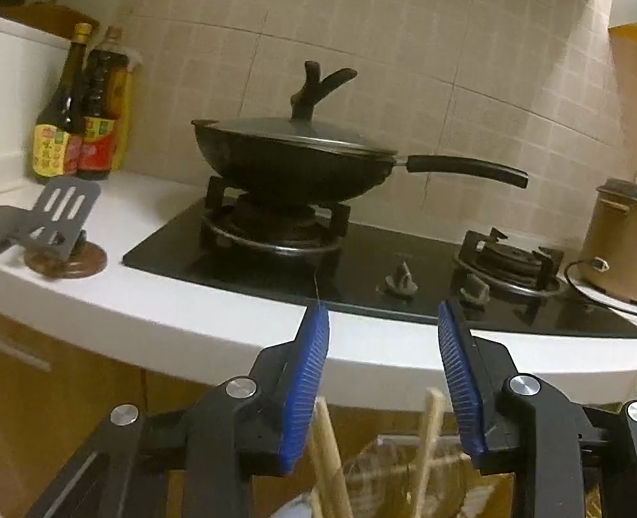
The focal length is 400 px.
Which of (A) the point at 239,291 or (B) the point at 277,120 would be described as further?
(B) the point at 277,120

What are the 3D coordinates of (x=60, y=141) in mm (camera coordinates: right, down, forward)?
(-429, -171, 526)

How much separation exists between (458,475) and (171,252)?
367 millimetres

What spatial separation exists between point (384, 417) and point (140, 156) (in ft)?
2.518

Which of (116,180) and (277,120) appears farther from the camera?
(116,180)

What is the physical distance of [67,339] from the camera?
0.307m

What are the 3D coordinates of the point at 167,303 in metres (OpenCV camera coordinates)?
(-0.136, 0.041, 0.336)

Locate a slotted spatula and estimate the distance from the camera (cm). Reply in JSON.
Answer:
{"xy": [64, 207], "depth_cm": 32.1}

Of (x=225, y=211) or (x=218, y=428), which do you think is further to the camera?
(x=225, y=211)

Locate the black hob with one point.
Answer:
[386,278]

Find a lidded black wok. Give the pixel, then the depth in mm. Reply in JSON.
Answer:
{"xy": [295, 156], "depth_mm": 455}

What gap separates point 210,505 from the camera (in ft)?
0.185

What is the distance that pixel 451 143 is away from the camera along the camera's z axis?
0.843 metres

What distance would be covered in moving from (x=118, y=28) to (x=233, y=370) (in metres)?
0.677

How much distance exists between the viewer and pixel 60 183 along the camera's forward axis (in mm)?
333

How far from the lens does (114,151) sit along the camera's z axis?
76.7 cm

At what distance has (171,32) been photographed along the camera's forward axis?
74.2 centimetres

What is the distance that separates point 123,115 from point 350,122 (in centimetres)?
50.7

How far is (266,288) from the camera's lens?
0.408m

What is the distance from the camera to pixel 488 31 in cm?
75.5
